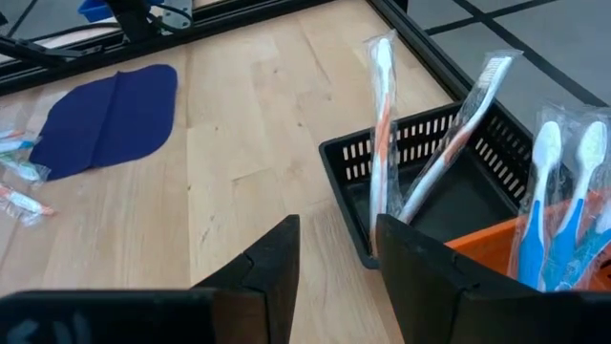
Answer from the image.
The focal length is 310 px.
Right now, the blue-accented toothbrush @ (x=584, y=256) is 0.172 m from the gripper tips.
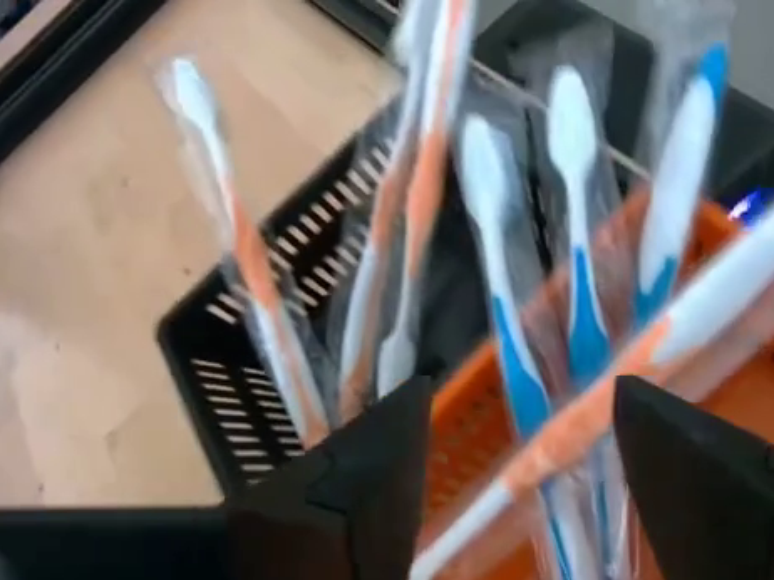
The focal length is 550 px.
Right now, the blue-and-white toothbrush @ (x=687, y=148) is 0.090 m from the gripper tips.
